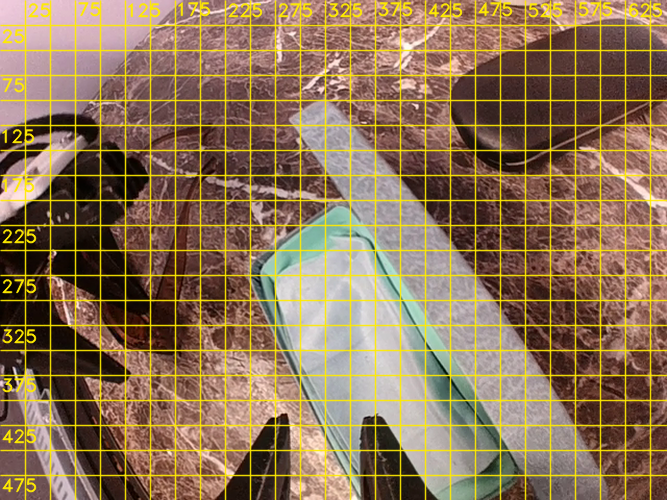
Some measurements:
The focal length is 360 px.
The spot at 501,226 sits 16.5 cm from the camera.
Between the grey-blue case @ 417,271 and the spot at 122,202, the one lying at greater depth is the spot at 122,202.
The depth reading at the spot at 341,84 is 24.2 cm.
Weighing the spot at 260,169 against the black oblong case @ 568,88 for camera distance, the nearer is the black oblong case @ 568,88.
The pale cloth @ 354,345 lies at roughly 16.6 cm from the camera.
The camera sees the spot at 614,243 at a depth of 13.8 cm.
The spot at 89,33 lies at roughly 42.9 cm from the camera.
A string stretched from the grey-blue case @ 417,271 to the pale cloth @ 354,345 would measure 8.7 cm.
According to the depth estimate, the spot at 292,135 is 24.1 cm from the camera.
